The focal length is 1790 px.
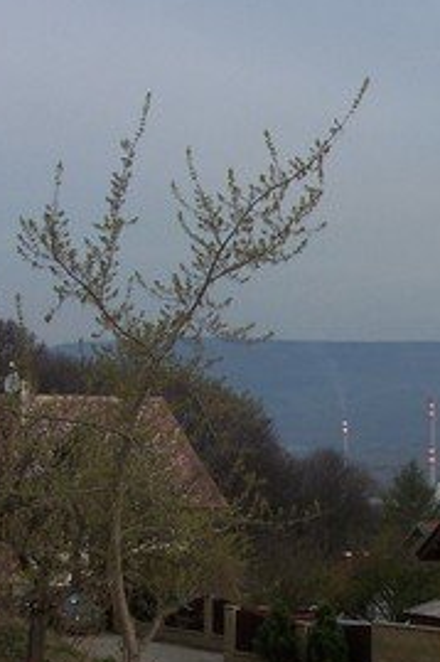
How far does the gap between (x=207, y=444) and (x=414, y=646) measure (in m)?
15.6

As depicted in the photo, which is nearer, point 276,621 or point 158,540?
point 158,540

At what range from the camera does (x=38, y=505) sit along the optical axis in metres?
24.2

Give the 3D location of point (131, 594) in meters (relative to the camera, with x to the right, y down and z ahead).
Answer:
(-1.45, 4.32, 29.40)

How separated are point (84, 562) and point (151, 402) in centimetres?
248

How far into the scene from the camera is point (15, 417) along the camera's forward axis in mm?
24461

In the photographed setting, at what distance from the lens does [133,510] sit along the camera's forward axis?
24296 millimetres

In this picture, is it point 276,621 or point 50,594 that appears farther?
point 276,621

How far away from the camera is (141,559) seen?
25.1 m

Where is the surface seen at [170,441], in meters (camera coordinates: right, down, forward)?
(-0.68, 1.52, 24.65)

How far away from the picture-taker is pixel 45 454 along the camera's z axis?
80.3ft

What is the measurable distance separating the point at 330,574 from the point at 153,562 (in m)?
27.2

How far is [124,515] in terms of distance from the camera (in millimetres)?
24175

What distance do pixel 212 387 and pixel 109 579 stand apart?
114 inches

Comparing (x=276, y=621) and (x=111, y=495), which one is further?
(x=276, y=621)

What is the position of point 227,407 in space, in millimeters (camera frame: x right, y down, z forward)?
(98, 1012, 23722)

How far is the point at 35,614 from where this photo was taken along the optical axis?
983 inches

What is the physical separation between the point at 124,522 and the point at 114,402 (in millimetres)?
1676

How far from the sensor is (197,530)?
24.5 m

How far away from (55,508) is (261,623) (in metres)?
18.8

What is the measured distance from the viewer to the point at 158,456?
24.1 meters
